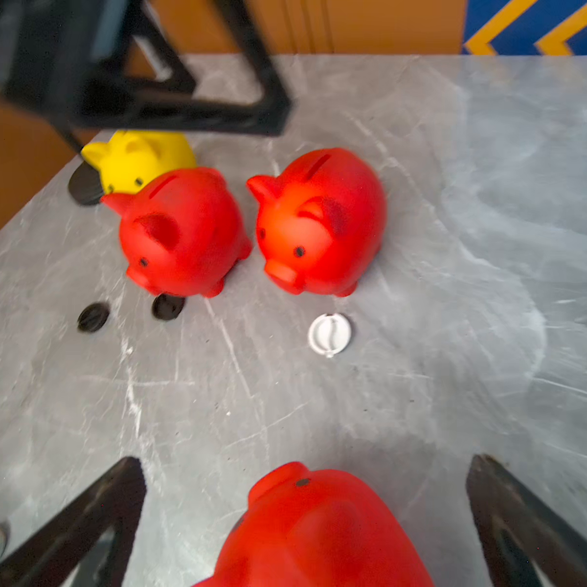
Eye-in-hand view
Are my fingertips within 23 cm of the black plug disc at [167, 310]? (yes/no)
no
